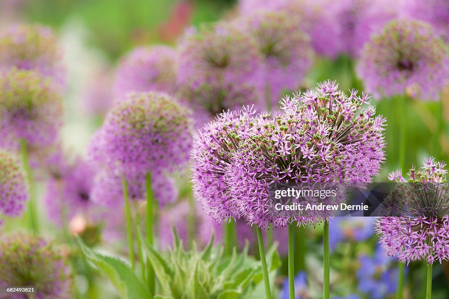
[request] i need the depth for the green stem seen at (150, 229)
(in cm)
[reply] 85.2
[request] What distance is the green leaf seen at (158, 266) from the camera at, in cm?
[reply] 80.2
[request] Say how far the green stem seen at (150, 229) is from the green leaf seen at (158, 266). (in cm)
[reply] 6.3
